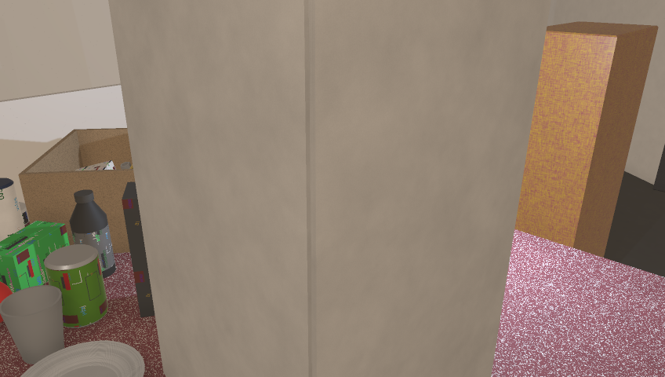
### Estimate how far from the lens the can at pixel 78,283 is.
Looks like 75.5cm.

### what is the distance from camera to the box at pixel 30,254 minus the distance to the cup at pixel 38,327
Close to 17.3cm.

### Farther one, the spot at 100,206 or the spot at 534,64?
It's the spot at 100,206.

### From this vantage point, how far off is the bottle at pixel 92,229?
Estimated at 87.5cm.

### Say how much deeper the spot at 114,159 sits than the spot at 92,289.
Roughly 44.6cm.

